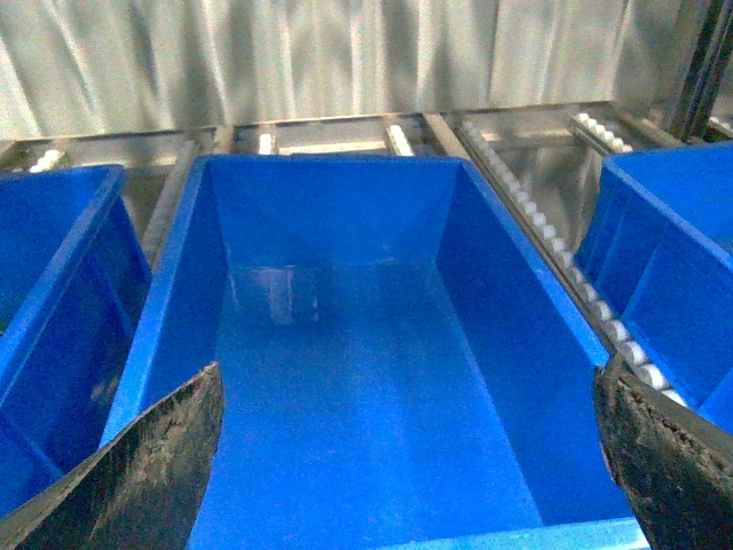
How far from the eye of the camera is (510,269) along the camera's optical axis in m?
0.488

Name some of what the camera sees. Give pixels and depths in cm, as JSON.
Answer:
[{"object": "box", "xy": [345, 345], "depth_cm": 57.0}]

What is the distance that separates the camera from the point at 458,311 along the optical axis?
62.6 cm

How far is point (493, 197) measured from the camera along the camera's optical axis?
550mm

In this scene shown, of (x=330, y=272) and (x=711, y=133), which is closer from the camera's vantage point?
(x=330, y=272)

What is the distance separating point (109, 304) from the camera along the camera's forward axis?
479 millimetres

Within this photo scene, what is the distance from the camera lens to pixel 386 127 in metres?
1.002

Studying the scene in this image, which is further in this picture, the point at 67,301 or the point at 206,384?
the point at 67,301

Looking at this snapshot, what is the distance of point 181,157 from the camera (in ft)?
2.933

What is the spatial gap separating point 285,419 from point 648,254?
46.3 cm

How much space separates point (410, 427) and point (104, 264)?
36.1 cm

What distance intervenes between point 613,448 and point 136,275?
1.829 ft

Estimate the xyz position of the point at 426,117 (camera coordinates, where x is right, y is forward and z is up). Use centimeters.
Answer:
(13.2, 100.0, 35.9)

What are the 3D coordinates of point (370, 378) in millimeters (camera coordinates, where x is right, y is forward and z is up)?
(5, 530, -114)

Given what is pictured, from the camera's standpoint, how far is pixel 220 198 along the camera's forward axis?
0.605 metres

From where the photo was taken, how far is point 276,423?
1.551ft

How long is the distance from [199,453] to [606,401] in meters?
0.083

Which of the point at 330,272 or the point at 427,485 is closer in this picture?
the point at 427,485
